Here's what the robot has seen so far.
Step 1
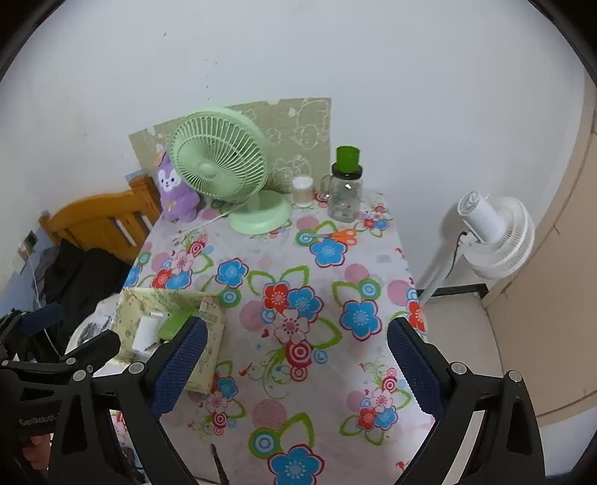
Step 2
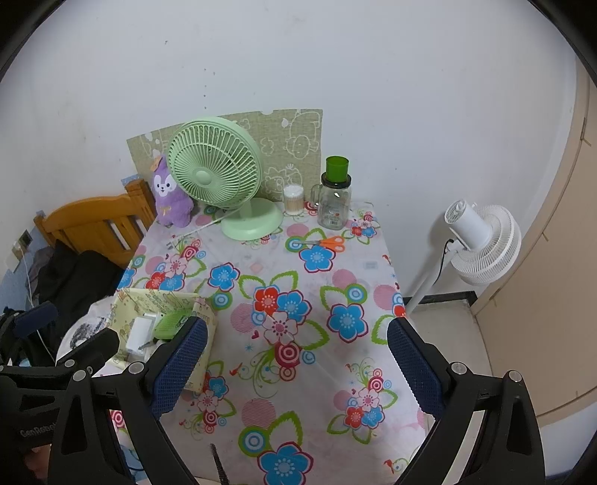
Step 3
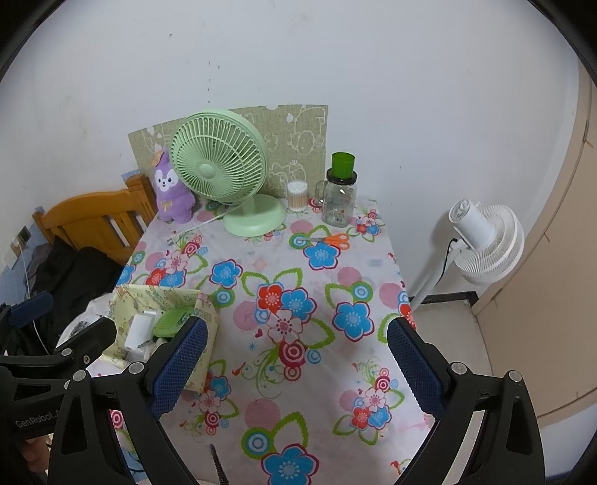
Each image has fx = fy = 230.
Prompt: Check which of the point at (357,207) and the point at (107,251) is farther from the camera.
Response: Looks like the point at (107,251).

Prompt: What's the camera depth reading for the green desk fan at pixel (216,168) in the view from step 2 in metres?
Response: About 0.389 m.

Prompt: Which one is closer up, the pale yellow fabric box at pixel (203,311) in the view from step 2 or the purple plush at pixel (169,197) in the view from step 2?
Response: That's the pale yellow fabric box.

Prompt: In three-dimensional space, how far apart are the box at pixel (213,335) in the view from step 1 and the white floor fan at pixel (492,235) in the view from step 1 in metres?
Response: ~0.769 m

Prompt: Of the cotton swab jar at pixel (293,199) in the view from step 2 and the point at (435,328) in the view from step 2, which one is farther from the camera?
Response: Farther: the point at (435,328) in the view from step 2

